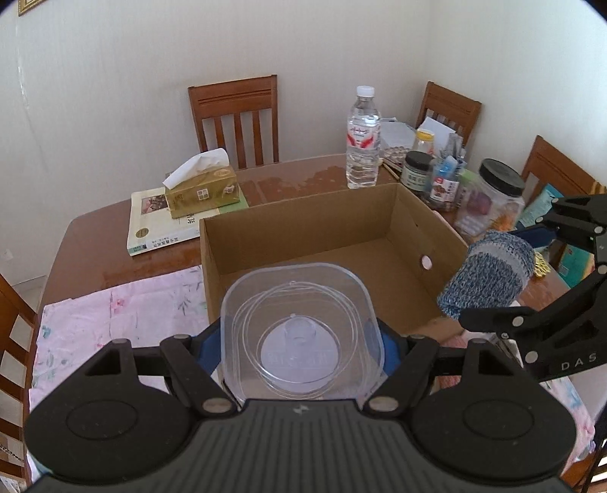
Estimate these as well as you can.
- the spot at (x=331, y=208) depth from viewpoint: 39 cm
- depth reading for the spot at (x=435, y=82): 120 cm
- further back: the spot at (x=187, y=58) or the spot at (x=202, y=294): The spot at (x=187, y=58)
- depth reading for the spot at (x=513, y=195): 36 cm
